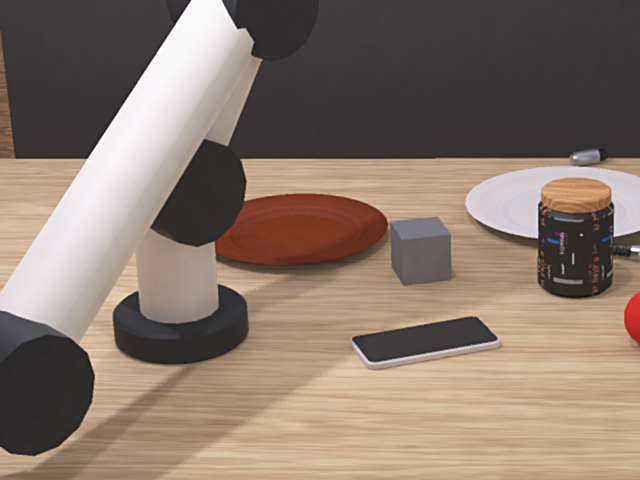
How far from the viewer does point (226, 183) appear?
176.3 centimetres

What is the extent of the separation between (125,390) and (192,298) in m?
0.12

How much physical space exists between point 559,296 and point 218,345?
390 mm

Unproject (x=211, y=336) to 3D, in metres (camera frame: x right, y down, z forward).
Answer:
(-0.112, 0.100, 1.790)

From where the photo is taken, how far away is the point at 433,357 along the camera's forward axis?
5.831ft

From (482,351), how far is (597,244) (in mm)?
193

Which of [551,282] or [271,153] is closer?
[551,282]

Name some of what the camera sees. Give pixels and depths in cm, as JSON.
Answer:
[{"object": "cube", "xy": [420, 250], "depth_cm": 194.4}, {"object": "phone", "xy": [424, 342], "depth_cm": 179.9}]

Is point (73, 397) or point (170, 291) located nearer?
point (73, 397)

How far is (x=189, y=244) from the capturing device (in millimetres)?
1753

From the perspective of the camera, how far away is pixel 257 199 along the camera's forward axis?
7.185 ft

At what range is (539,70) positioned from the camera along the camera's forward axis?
2.49 meters

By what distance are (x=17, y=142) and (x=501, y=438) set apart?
1.23m

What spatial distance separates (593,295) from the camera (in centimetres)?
190.5

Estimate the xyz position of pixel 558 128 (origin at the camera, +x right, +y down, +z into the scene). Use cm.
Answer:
(34.7, -16.2, 251.6)

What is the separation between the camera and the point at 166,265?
1.78 metres

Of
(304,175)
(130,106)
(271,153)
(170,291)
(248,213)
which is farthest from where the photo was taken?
(271,153)

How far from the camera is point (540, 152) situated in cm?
253.3
